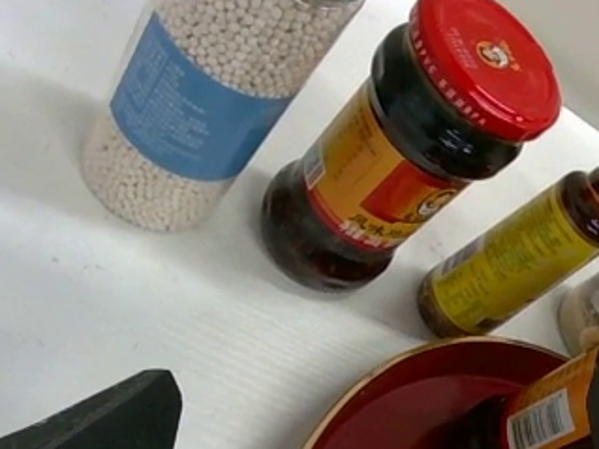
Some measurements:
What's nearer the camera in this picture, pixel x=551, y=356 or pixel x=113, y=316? Pixel x=113, y=316.
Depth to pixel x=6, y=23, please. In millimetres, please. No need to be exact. ~339 millimetres.
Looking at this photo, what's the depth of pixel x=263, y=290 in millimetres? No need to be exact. ~328 millimetres.
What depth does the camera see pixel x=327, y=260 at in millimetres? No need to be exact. ~319 millimetres.
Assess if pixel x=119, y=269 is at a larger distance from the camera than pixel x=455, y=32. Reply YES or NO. YES.
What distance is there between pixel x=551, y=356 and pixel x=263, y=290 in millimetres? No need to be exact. ~152 millimetres.
